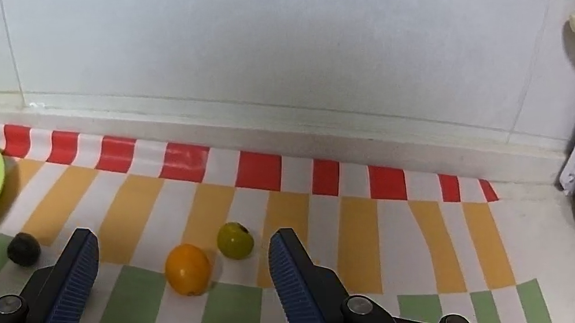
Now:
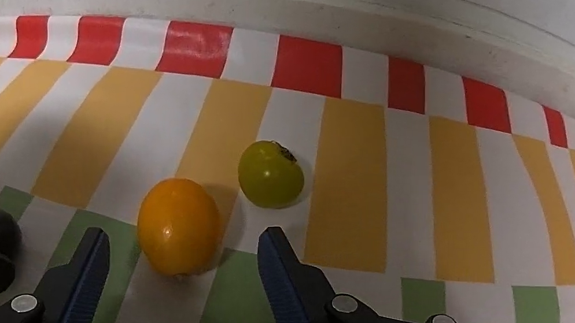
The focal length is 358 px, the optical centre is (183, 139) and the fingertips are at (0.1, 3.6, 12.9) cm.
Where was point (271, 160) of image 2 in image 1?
[235, 233]
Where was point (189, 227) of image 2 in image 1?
[194, 269]
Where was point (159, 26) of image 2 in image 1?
[160, 146]
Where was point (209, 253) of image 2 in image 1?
[204, 283]
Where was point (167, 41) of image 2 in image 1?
[166, 157]
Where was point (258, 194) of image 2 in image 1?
[229, 251]
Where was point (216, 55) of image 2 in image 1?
[198, 167]
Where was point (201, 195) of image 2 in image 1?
[198, 251]
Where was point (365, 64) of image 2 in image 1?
[297, 166]
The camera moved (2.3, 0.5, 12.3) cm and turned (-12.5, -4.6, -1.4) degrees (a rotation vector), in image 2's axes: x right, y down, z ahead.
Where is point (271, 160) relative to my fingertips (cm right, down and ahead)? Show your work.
Same point in image 1: (235, 233)
Lens distortion: small
Without the rotation = (235, 233) rotated by (12.5, 4.6, 1.4) degrees = (261, 155)
Shift in x = 261 - 271 = -10 px
Pixels from centre = 261 - 183 = 78 px
Depth = (focal length * move right - pixels from centre * move ahead) / shift = (358 * 2.3 - 78 * 12.3) / (-10) = (823.4 - 959.4) / (-10) = -136 / (-10) = 13.6 cm
Right of the camera = (x - centre x) * depth / focal length = (271 - 183) * 13.6 / 358 = 3.3 cm
Down from the camera = (y - centre y) * depth / focal length = (160 - 139) * 13.6 / 358 = 0.8 cm
From the fingertips = (right, down, depth) - fingertips = (3.3, 0.8, 13.6) - (0.1, 3.6, 12.9) = (3.2, -2.8, 0.7) cm
If I closed now, would that point be between the fingertips? no
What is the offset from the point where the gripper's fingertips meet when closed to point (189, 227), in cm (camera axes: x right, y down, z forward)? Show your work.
Same point in image 1: (194, 269)
Lens distortion: too large to triangulate
Depth by eye: about 12.1 cm
Right of the camera = (x - centre x) * depth / focal length = (189 - 183) * 12.1 / 358 = 0.2 cm
Down from the camera = (y - centre y) * depth / focal length = (227 - 139) * 12.1 / 358 = 3.0 cm
From the fingertips = (right, down, depth) - fingertips = (0.2, 3.0, 12.1) - (0.1, 3.6, 12.9) = (0.1, -0.6, -0.8) cm
If I closed now, would that point be between the fingertips? yes
